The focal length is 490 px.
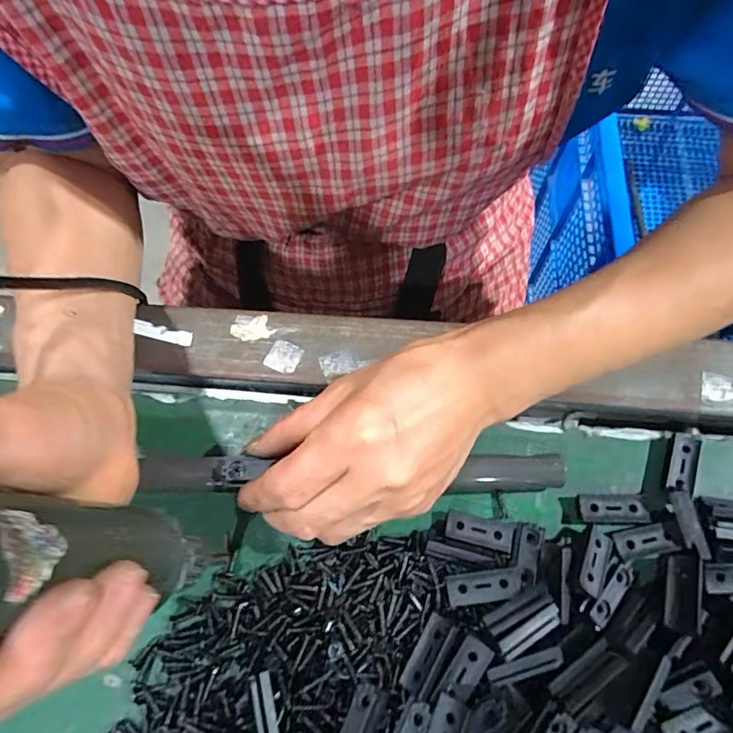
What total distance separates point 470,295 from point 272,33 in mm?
306

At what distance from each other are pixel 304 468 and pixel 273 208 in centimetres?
16.9

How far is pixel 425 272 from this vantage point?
40.7 cm

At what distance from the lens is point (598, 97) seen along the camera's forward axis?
25.3 centimetres

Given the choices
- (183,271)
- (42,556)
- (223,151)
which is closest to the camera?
(42,556)

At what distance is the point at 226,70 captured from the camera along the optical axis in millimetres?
220

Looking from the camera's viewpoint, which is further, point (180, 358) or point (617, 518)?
point (180, 358)

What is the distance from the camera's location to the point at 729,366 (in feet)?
0.924

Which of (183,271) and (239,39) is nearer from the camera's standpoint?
(239,39)

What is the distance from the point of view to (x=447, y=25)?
0.204 meters

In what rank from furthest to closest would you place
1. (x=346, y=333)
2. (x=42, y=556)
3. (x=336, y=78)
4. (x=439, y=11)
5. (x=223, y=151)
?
(x=346, y=333), (x=223, y=151), (x=336, y=78), (x=439, y=11), (x=42, y=556)

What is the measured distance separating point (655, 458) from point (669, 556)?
0.053 m

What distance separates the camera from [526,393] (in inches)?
9.84

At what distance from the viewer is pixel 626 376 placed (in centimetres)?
28.2

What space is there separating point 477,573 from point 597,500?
0.252 feet

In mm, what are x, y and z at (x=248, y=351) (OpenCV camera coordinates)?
(-72, -9, 298)

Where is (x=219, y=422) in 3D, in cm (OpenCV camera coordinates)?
(-8.7, 3.3, 29.2)

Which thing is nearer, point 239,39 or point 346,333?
point 239,39

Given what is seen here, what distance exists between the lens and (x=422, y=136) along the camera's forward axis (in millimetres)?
247

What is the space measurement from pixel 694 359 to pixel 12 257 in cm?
38.1

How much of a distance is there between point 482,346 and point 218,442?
160 millimetres

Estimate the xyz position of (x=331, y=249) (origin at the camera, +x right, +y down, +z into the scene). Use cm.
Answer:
(-2.8, -9.4, 39.6)

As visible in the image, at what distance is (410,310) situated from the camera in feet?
1.390
